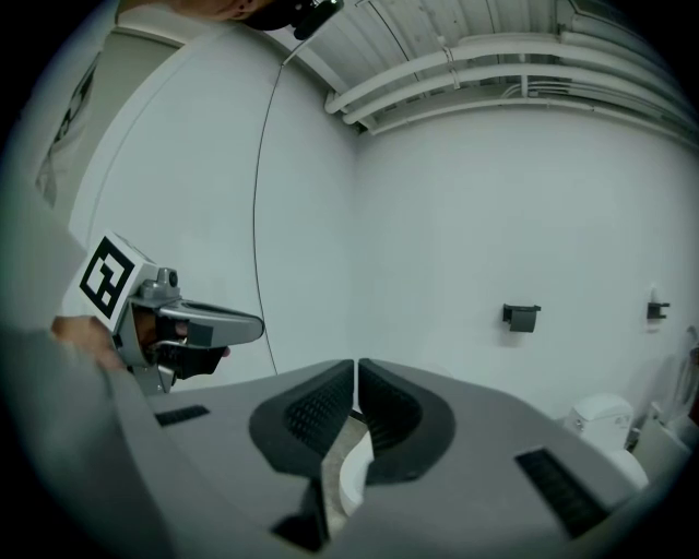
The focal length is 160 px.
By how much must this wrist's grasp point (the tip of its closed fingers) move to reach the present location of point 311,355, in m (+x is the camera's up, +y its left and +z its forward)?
(-0.441, 0.264, 0.862)

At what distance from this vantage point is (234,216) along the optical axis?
1.956 feet

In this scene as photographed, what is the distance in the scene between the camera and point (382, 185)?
1.168 m

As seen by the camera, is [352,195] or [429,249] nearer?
[429,249]

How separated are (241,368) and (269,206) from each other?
0.781 m

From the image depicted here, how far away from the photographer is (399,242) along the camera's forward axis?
3.511 feet

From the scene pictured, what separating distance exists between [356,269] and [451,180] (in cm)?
90.1

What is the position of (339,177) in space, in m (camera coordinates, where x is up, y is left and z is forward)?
(0.765, 0.120, 1.151)

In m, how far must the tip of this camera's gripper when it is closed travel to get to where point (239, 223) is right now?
0.771

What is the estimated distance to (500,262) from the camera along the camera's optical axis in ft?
2.361

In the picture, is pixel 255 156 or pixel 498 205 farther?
pixel 498 205

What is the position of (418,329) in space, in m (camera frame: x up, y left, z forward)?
(-0.321, -0.395, 0.958)

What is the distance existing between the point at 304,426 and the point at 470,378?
1104mm

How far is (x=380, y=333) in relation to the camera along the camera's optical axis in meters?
1.099

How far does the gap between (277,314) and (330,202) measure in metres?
0.805

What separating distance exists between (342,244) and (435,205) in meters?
0.688

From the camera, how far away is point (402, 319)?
102.2 centimetres

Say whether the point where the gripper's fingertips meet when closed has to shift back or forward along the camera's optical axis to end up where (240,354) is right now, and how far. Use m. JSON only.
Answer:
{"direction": "forward", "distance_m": 0.510}

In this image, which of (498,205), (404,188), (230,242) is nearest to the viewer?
(230,242)

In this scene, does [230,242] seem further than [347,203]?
No

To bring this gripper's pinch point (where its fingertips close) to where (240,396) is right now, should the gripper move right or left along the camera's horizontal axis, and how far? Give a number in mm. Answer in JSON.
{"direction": "left", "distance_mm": 38}

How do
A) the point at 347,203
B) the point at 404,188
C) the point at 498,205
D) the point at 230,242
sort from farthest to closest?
the point at 347,203 > the point at 404,188 > the point at 498,205 > the point at 230,242

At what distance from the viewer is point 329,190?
107.0 cm

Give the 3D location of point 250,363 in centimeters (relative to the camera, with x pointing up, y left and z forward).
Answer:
(-40.3, 48.8, 64.9)

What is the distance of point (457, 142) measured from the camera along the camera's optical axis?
0.847m

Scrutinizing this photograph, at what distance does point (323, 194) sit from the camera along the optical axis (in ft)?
3.381

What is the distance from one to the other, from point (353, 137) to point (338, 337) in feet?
5.845
